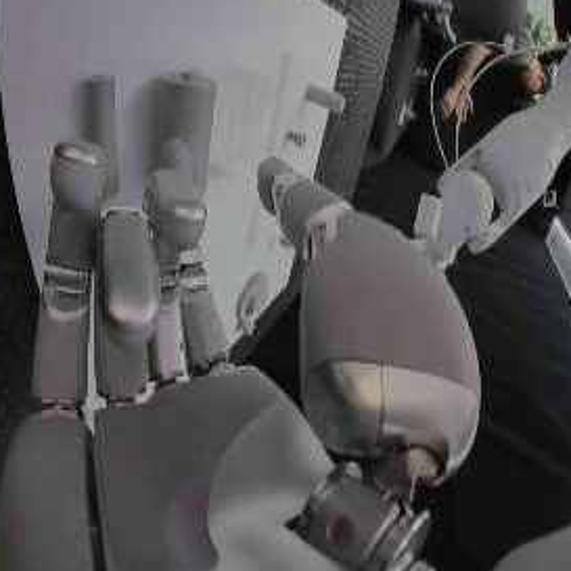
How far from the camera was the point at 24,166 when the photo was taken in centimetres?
8.6

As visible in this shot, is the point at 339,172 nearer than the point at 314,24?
No

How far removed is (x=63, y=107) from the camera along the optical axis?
0.296 feet

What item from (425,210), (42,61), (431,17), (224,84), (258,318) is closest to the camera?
(42,61)

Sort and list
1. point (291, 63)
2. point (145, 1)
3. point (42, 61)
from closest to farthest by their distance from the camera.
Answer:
1. point (42, 61)
2. point (145, 1)
3. point (291, 63)

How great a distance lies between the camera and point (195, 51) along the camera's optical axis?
139mm

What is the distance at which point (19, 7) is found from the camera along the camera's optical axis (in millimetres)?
51

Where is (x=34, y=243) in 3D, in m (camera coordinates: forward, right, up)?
(0.106, -0.128, 0.011)

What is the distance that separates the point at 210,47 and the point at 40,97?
111mm

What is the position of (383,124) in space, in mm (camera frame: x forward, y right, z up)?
(1347, 545, 653)

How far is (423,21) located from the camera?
1.08 metres

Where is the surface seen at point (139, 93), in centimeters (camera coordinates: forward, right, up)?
(12.2, -7.9, 8.3)

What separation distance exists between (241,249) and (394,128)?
4.963ft

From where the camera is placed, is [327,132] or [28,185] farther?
[327,132]

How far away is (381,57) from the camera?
525mm

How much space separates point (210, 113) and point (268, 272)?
28.9 cm

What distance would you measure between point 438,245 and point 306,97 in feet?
0.84

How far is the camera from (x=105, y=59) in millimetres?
96

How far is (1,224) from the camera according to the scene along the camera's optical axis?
0.288ft

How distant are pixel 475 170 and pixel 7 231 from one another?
20.29 inches

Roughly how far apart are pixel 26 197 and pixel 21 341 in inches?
3.11

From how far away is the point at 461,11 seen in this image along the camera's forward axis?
808 mm
